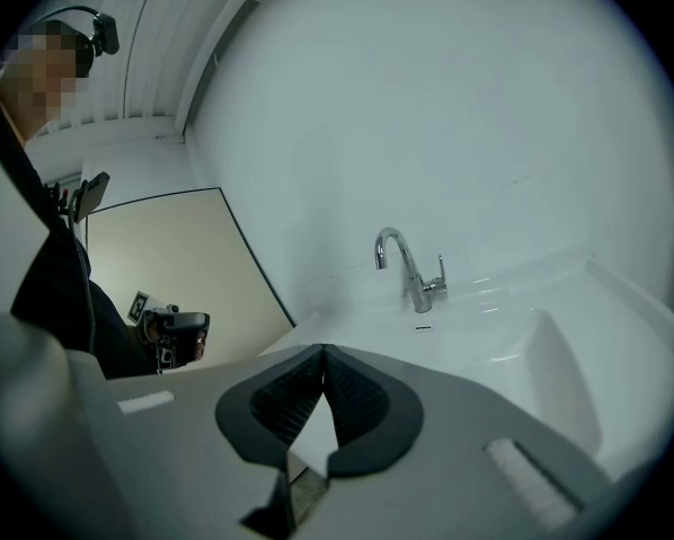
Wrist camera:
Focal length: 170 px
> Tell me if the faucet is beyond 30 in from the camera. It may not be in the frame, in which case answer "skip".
No.
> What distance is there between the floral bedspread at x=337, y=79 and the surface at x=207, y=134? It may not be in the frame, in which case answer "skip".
skip
